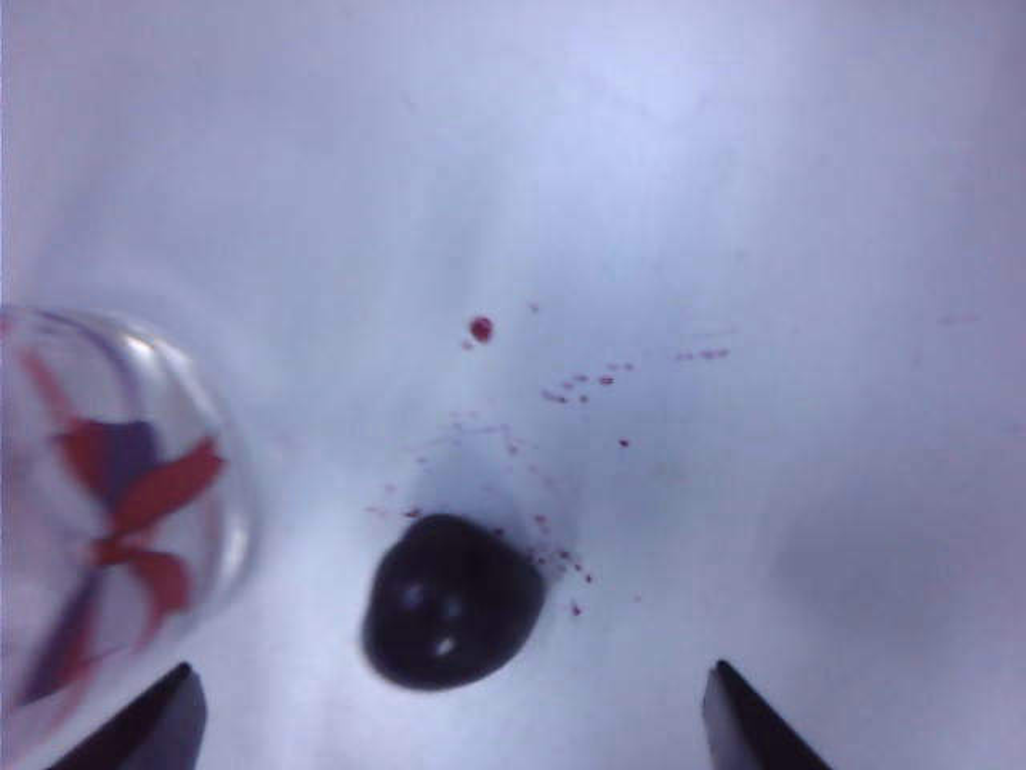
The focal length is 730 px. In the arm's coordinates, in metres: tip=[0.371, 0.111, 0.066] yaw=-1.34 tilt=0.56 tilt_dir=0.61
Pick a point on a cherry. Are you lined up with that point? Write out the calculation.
Cherry: at (451, 602)
Going straight down, the gripper lands at: (486, 626)
Error right in the image ≈ -0.004 m
Error up in the image ≈ 0.003 m
Image right, in the arm's axes = (cos(yaw), sin(yaw)) = (cos(-1.34), sin(-1.34)) = (0.229, -0.973)
Image up, in the arm's axes = (-sin(yaw), cos(yaw)) = (0.973, 0.229)
Move = error right × image right + error up × image up = -0.004 × (0.229, -0.973) + 0.003 × (0.973, 0.229) = (0.002, 0.005) m
Goal = tip + move = (0.371, 0.111) + (0.002, 0.005) = (0.373, 0.116) m
Length of the move = √(0.002² + 0.005²) = 0.005 m
Lined up (within 0.02 m)? 0.005 < 0.02, so yes
